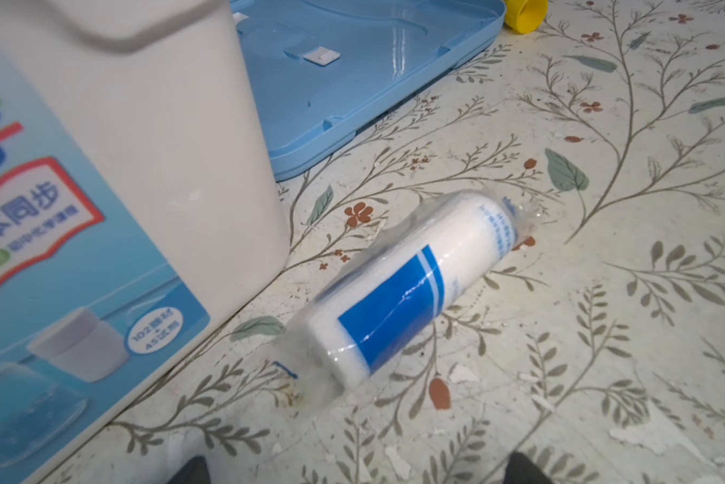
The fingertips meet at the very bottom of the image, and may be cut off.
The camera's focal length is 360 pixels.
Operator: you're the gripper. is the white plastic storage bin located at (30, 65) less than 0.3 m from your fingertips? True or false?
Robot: true
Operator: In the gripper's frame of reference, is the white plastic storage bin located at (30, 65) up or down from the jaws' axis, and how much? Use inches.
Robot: It's 3.5 in up.
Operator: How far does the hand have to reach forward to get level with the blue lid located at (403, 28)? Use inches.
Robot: Looks like 11.3 in.
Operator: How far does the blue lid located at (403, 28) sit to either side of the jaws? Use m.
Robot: Estimate: 0.044 m to the right.
